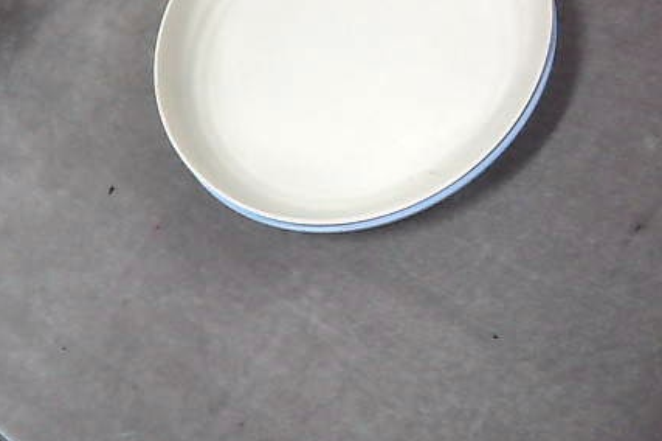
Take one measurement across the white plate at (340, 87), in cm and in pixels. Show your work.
Physical span ≈ 19.5 cm
Opposite edges: (155, 90), (541, 90)
Span in the image = 541 - 155 = 386 px
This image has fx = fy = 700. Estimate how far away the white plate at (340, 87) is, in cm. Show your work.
Distance from the camera = focal length * physical span / span in the image = 700 * 19.5 / 386 = 35.4 cm
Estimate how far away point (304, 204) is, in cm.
36.2
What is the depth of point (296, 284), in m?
0.36
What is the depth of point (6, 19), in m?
0.49
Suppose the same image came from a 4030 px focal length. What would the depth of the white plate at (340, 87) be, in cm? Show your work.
Distance from the camera = focal length * physical span / span in the image = 4030 * 19.5 / 386 = 203.6 cm
